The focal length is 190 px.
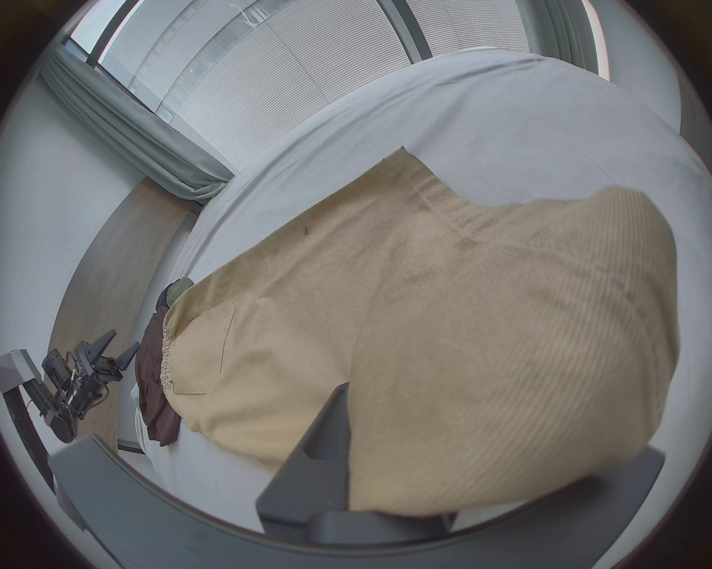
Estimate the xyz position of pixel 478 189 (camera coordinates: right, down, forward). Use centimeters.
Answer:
(10.5, -8.2, 13.7)

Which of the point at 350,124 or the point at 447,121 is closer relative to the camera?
the point at 447,121

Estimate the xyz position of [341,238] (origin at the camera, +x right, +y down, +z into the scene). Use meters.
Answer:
(-0.012, -0.040, 0.164)

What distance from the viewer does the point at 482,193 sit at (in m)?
0.134

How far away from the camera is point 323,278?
5.95 inches

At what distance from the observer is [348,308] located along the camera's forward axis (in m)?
0.126

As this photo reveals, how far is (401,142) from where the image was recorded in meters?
0.226

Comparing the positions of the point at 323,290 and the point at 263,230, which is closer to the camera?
the point at 323,290

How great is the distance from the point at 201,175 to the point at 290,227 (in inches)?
50.22

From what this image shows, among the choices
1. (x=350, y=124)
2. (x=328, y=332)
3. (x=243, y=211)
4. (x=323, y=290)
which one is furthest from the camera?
(x=243, y=211)

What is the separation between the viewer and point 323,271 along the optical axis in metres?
0.156

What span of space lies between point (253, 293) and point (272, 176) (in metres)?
0.406

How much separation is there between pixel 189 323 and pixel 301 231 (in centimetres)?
24.4

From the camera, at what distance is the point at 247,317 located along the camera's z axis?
172 millimetres

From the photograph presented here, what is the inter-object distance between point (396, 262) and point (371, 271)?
0.064 ft

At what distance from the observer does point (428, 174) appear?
14.3cm

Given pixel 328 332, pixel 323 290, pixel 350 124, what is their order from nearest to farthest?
1. pixel 328 332
2. pixel 323 290
3. pixel 350 124

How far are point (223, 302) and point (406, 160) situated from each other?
0.876 ft

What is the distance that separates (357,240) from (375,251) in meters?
0.023

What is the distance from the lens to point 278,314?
0.155 m

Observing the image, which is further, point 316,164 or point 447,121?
point 316,164

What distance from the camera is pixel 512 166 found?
128 mm

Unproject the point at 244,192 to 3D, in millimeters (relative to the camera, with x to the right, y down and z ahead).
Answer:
(-342, -285, 510)
